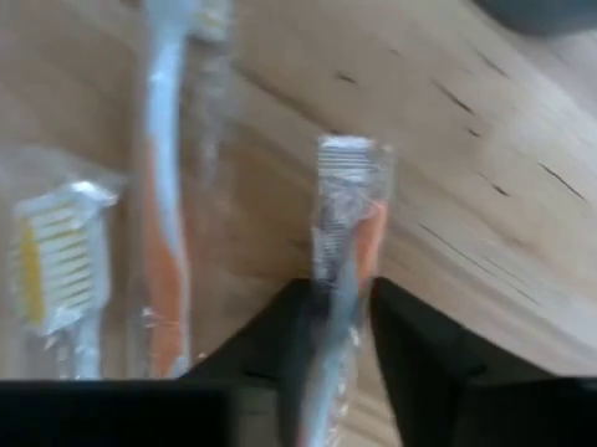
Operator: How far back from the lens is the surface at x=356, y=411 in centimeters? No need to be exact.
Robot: 11
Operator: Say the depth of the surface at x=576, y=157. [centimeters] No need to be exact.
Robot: 11
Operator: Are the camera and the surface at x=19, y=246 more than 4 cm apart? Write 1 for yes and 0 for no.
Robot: 1
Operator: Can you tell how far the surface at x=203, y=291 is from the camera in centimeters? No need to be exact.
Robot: 10
